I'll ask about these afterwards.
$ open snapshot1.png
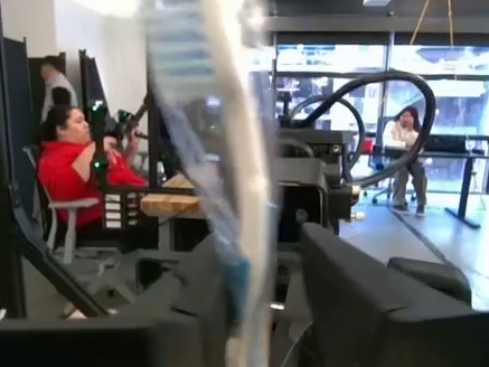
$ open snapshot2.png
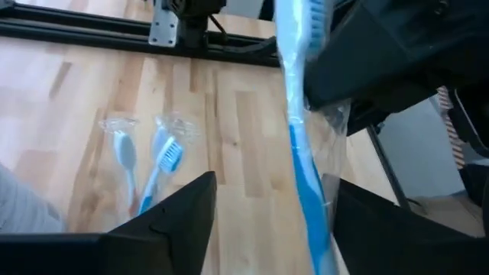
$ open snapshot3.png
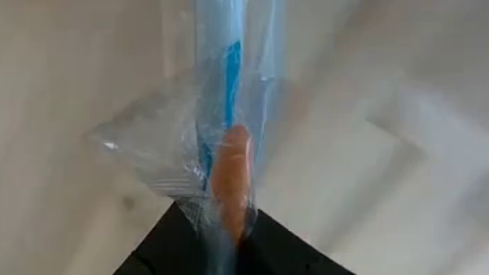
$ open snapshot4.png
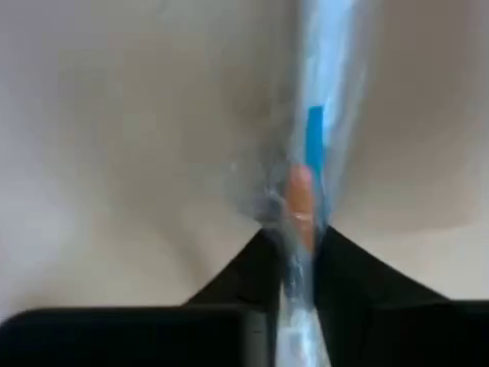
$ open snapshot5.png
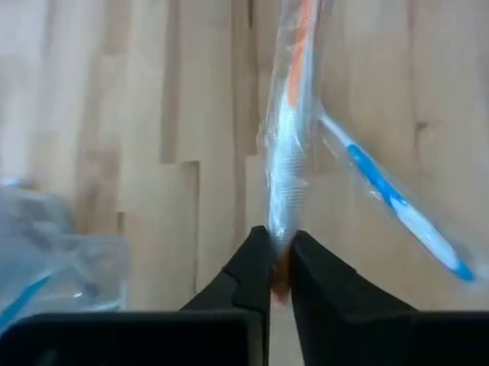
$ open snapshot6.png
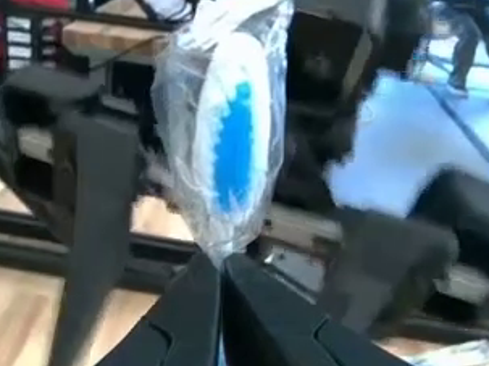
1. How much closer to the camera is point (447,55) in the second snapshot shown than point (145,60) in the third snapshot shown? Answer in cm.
8 centimetres
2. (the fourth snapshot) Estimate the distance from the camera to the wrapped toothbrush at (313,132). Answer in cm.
9 centimetres
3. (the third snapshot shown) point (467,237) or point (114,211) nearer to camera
point (114,211)
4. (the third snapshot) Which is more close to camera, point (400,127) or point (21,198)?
point (21,198)
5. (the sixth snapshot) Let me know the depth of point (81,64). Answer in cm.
146 centimetres
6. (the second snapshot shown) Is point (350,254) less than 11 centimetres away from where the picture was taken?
yes
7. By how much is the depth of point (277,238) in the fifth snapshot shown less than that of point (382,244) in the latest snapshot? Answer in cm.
6 centimetres
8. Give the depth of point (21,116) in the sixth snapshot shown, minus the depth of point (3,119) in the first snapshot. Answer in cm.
-31 centimetres
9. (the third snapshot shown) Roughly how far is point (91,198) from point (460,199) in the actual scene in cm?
21 centimetres
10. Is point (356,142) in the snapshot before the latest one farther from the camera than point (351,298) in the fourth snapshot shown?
yes
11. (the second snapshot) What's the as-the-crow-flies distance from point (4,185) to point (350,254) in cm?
25 centimetres
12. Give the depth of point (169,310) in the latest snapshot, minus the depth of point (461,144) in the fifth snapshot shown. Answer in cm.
-15 centimetres
